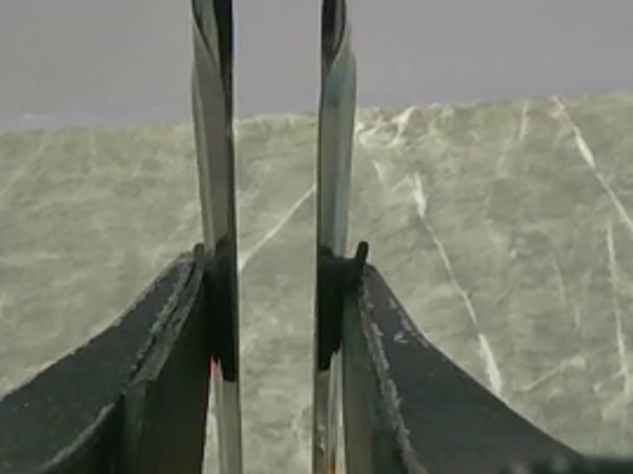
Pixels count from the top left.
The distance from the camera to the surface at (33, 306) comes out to 18 inches.
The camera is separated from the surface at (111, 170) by 20 inches.
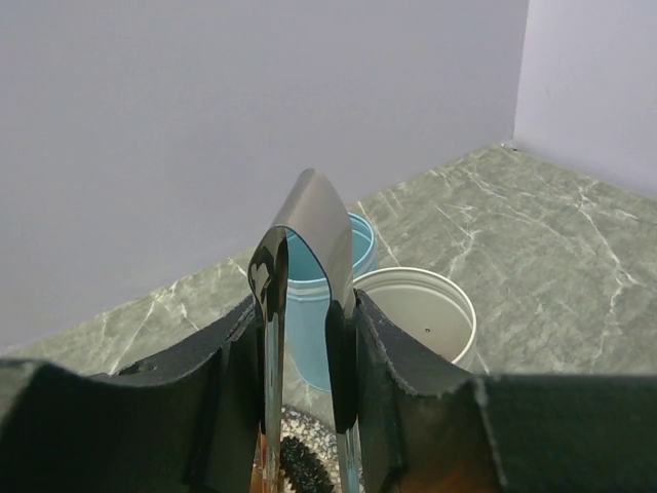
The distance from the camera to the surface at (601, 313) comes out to 17 inches.
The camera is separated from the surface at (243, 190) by 24 inches.
